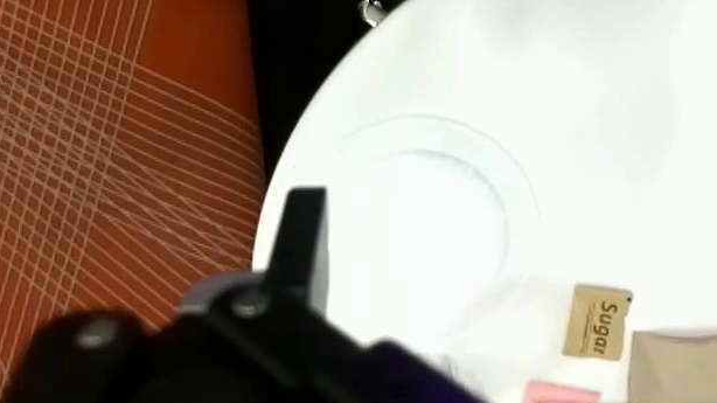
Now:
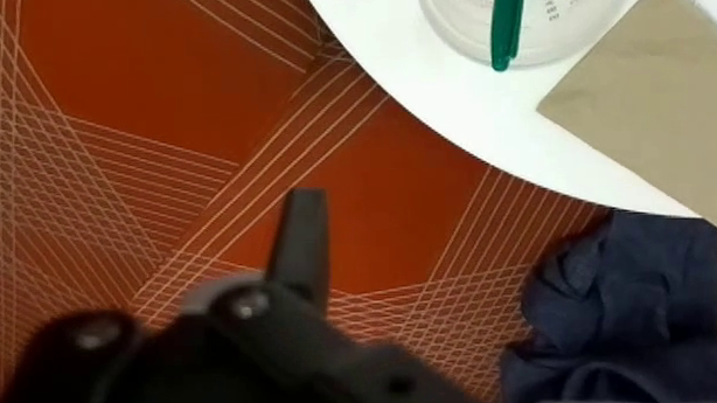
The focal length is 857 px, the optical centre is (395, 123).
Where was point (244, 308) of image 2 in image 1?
on the gripper
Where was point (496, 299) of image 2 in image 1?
out of view
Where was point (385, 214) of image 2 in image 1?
out of view
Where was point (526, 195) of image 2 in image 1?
out of view
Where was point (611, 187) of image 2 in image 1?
out of view
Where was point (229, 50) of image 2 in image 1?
out of view
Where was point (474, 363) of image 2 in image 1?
out of view
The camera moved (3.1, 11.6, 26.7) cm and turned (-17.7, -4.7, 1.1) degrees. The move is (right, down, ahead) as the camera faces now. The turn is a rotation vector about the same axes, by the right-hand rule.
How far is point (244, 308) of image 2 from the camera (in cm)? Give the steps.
Same point in image 1: it moves with the camera, so can't triangulate
Estimated depth ≈ 11.4 cm
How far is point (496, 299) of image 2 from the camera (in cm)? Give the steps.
Same point in image 1: out of view, so can't triangulate
Estimated depth ≈ 97.0 cm
